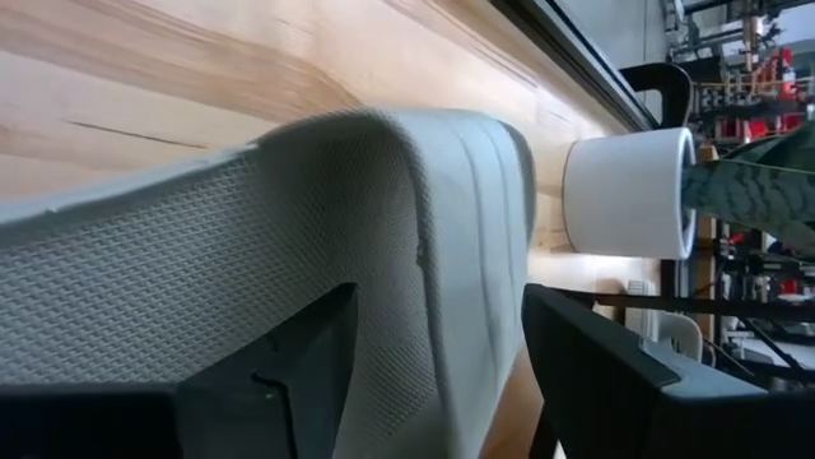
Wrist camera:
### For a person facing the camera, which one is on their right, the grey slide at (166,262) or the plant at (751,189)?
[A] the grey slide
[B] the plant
A

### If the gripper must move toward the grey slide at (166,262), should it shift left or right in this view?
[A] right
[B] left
B

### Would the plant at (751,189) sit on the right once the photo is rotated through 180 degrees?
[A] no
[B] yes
A

